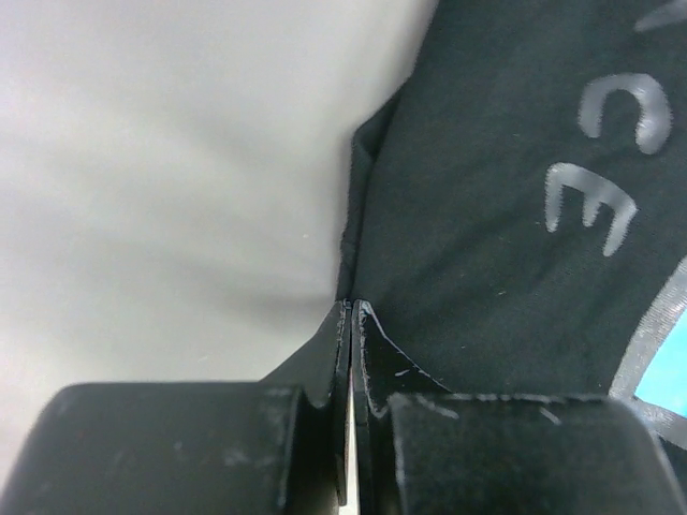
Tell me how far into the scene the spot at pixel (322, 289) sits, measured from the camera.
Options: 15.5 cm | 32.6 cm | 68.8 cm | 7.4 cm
15.5 cm

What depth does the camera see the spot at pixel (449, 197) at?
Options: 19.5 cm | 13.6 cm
13.6 cm

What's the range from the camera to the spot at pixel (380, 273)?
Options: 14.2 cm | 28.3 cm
14.2 cm

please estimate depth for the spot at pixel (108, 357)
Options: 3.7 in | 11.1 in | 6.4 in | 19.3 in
6.4 in

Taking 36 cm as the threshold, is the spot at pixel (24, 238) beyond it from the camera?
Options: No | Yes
No

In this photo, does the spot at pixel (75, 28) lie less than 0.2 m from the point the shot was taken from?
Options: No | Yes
Yes

